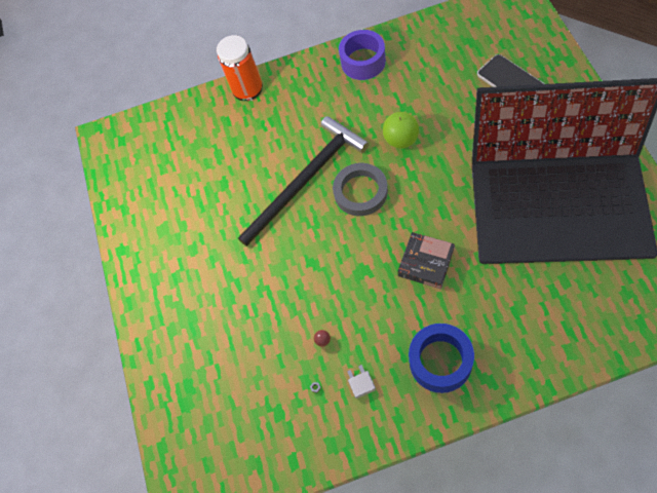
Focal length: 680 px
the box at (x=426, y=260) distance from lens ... 4.1 feet
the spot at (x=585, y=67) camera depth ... 4.7 feet
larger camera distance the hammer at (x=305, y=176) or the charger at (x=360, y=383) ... the hammer
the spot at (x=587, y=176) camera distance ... 4.3 feet
